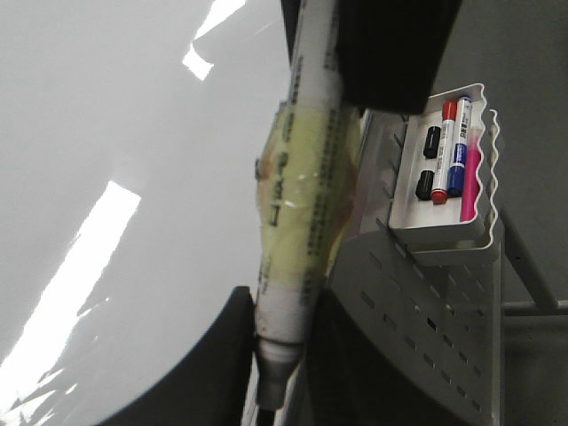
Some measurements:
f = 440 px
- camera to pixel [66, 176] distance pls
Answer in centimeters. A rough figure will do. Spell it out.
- Twenty-nine centimetres.
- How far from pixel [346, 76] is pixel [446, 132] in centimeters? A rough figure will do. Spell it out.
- Forty-three centimetres.
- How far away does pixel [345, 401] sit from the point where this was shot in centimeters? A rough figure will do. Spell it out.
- Seven centimetres.
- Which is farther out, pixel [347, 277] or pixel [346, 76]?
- Pixel [347, 277].
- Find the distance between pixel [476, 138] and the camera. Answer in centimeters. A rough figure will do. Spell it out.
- Forty-eight centimetres.
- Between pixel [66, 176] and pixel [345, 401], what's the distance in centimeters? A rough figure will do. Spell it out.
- Twenty-seven centimetres.
